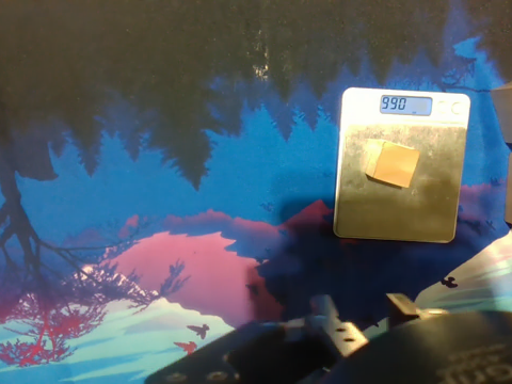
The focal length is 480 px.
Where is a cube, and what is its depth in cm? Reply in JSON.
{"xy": [392, 164], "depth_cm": 37.1}
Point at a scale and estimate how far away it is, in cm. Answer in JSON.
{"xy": [399, 219], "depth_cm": 41.5}
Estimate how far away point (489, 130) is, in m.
0.416
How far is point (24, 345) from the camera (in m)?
0.438
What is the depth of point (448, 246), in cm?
43.0
